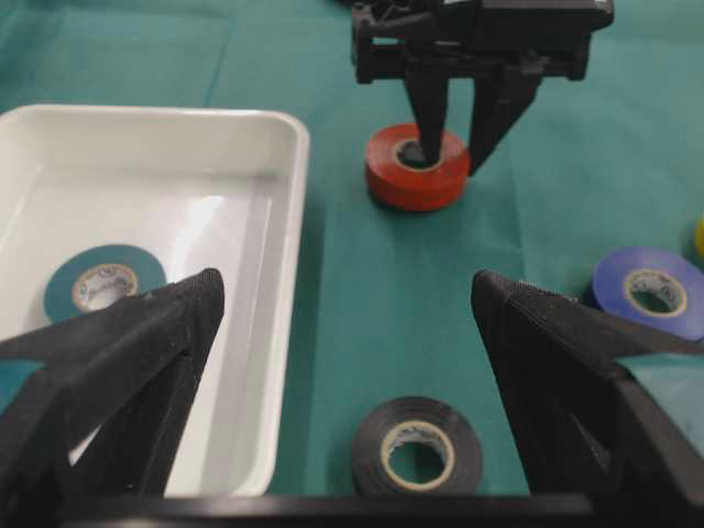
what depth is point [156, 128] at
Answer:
That's 501 mm.
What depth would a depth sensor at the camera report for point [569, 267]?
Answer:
The depth is 464 mm.
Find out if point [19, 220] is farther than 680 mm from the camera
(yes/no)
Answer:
no
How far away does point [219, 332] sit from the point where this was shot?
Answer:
About 426 mm from the camera.
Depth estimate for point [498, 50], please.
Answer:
The camera is 391 mm from point [498, 50].
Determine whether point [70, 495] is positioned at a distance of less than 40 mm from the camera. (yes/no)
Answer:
no
